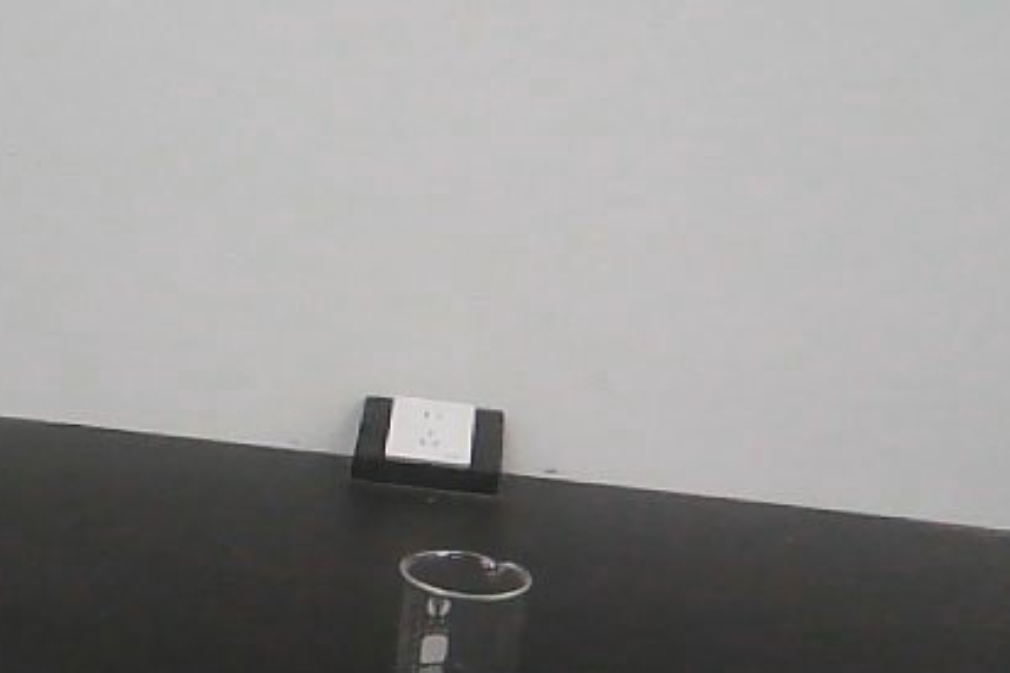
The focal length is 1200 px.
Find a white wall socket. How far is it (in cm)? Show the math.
Pixel: (428, 432)
Edges: (390, 427), (472, 436)
Size in pixels = √((472 - 390)² + (436 - 427)²) = 82 px
Physical size ≈ 8.4 cm
Distance from the camera = focal length × physical size / size in pixels = 1200 × 8.4 / 82 = 122.9 cm
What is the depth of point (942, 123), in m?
1.168
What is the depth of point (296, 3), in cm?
115.8
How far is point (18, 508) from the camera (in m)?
1.011
